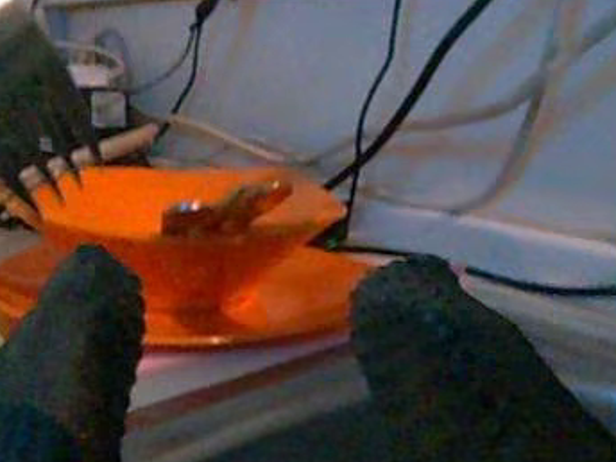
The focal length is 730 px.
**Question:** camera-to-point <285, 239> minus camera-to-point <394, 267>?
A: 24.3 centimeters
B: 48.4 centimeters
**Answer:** A: 24.3 centimeters

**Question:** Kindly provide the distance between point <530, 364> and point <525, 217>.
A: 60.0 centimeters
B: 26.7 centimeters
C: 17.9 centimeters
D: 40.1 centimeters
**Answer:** D: 40.1 centimeters

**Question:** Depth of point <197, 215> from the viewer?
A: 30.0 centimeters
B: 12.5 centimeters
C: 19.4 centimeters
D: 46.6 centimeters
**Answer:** A: 30.0 centimeters

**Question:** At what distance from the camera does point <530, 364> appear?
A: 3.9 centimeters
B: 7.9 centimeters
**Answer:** B: 7.9 centimeters

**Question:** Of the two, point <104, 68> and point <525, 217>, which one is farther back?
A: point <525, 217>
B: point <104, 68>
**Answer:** B: point <104, 68>

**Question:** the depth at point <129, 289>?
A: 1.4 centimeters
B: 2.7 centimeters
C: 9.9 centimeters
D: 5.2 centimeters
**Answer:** C: 9.9 centimeters

